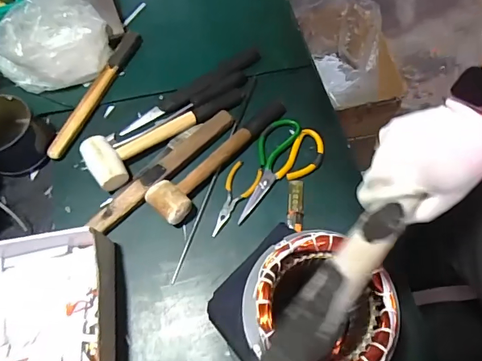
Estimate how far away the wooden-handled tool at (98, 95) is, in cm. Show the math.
Edge pixels: (136, 33), (51, 160)
Actual size across the line of sight ≈ 25.7 cm
Size in the image = √((136 − 51)² + (160 − 33)²) = 153 px
Focal length ≈ 410 px
Depth = focal length × actual size / size in the image = 410 × 25.7 / 153 = 68.9 cm
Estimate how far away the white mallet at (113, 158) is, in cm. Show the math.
Edge pixels: (99, 186), (237, 88)
Actual size across the line of sight ≈ 26.4 cm
Size in the image = √((237 − 99)² + (186 − 88)²) = 169 px
Depth = focal length × actual size / size in the image = 410 × 26.4 / 169 = 64.0 cm
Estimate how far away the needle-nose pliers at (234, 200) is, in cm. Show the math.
Edge pixels: (260, 168), (211, 236)
Actual size across the line of sight ≈ 12.5 cm
Size in the image = √((260 − 211)² + (236 − 168)²) = 84 px
Depth = focal length × actual size / size in the image = 410 × 12.5 / 84 = 61.0 cm
